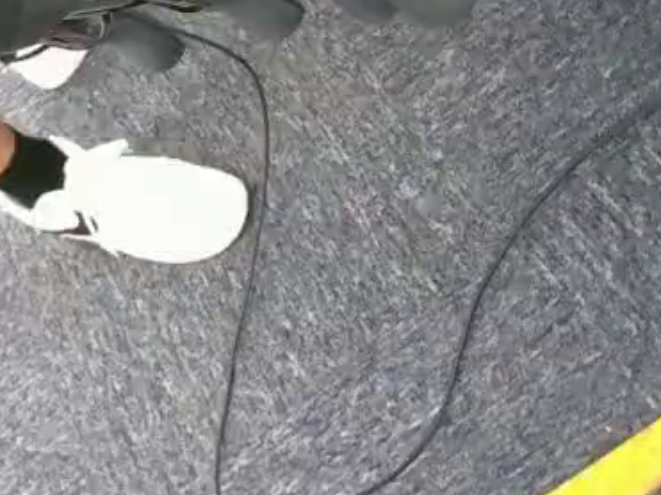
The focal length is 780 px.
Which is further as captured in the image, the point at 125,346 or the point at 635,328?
the point at 125,346

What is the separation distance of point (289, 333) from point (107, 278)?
0.241 metres

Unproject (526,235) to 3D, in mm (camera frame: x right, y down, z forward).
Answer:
(156, -10, 651)

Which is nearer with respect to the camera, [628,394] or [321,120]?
[628,394]

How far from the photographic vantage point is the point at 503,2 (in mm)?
716

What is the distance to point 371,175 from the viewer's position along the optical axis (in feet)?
2.371

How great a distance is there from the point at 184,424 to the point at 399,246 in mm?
268

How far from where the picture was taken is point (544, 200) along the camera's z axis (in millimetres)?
653

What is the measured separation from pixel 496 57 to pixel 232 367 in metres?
0.373

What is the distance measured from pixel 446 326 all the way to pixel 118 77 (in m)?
0.499

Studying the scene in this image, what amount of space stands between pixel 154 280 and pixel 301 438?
23.7 cm

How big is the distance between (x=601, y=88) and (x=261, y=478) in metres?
0.441

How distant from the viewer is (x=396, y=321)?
2.222ft

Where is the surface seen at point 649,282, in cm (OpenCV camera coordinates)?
(23.4, 2.5, 60.6)

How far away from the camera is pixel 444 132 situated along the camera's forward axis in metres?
0.706

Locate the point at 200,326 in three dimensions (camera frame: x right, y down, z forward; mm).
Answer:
(-130, 78, 761)

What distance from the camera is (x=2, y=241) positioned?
36.27 inches

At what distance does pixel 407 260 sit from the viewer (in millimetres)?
687

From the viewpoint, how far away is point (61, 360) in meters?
0.834

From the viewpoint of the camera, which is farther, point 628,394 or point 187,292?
point 187,292

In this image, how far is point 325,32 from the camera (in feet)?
2.588
